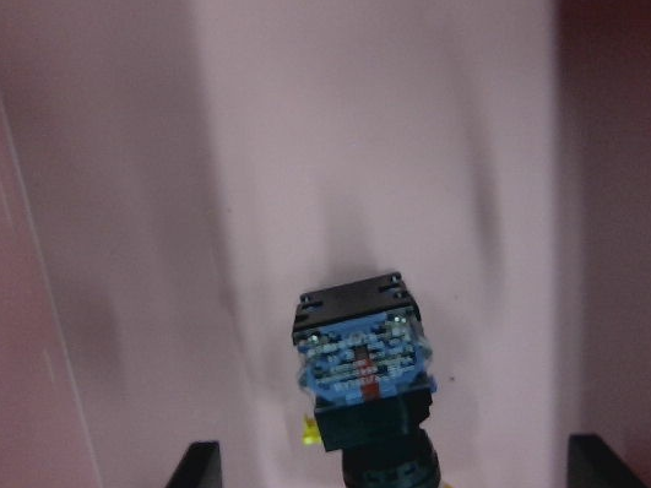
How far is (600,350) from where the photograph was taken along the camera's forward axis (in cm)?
17.8

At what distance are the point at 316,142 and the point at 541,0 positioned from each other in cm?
7.2

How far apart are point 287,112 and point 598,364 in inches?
4.94

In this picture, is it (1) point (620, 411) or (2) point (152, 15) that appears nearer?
(2) point (152, 15)

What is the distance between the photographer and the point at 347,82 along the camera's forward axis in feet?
0.518

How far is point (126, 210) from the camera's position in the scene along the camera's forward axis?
16.8 cm

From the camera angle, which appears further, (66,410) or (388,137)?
(66,410)

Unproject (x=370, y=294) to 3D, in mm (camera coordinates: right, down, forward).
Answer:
(13, 14, 160)

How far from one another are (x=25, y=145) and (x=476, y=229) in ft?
0.432

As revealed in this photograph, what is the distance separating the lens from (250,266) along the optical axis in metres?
0.172

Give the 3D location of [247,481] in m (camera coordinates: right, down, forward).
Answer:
(-0.026, 0.080, 0.193)

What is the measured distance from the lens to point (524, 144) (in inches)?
6.34

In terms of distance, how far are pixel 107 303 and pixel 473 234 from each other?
4.44 inches

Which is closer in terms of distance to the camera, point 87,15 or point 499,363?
point 87,15

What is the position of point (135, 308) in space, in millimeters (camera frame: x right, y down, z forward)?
(-58, 20, 176)

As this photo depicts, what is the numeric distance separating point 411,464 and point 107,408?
0.098 metres

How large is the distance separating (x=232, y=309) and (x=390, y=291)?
0.164 ft

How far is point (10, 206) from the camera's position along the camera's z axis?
0.539ft

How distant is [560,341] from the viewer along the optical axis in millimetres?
177

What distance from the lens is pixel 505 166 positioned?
16.3cm

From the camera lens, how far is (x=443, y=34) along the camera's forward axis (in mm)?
154
